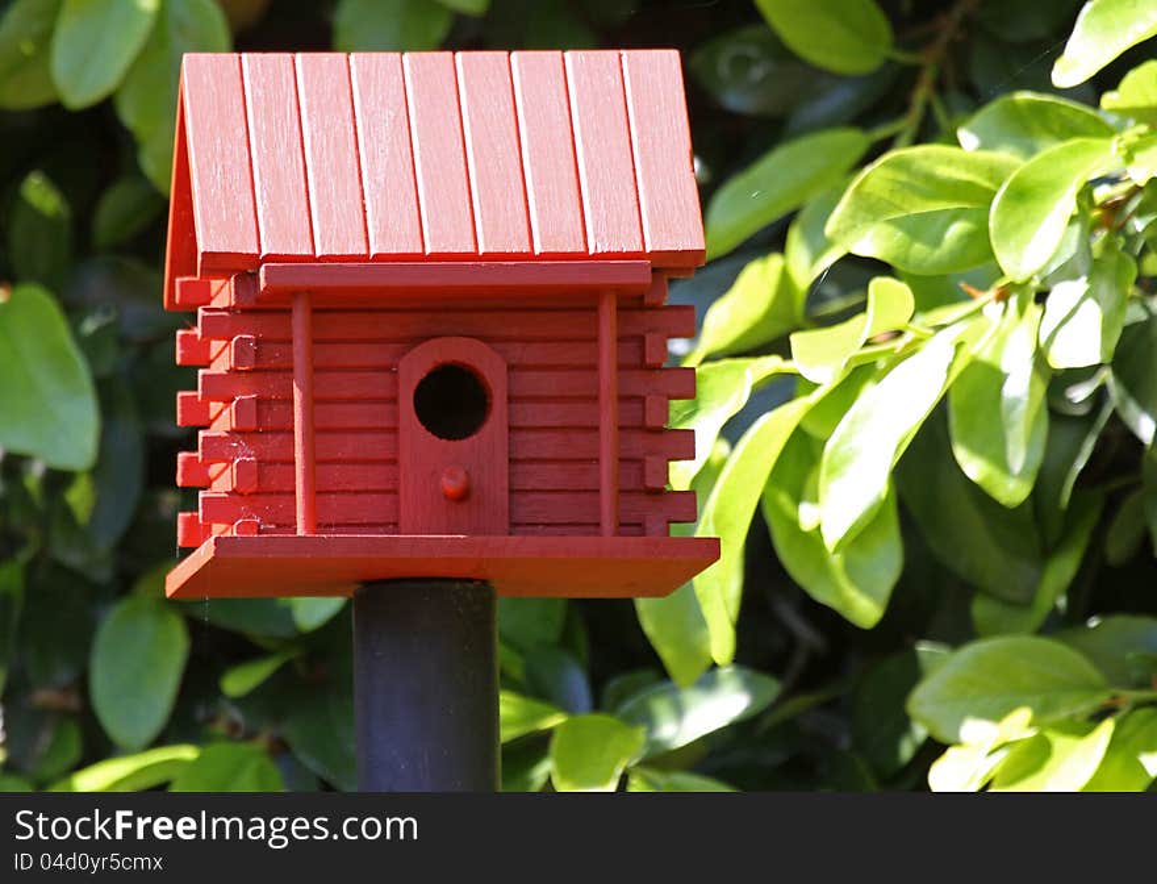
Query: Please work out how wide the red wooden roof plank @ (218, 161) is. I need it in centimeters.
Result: roughly 2.4 centimeters
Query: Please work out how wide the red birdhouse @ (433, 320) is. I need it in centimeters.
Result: roughly 20.9 centimeters
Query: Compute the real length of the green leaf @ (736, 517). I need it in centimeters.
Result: It comes to about 11.6 centimeters.
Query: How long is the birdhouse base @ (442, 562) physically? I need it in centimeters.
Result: Estimated 21.5 centimeters.
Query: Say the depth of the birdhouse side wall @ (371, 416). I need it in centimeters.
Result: Its depth is about 114.5 centimeters.
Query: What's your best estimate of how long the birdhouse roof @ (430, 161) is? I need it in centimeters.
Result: About 20.9 centimeters.
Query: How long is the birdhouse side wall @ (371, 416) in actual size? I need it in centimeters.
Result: Around 20.6 centimeters, longest side.
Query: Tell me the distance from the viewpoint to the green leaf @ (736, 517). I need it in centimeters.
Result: The depth is 127.6 centimeters.
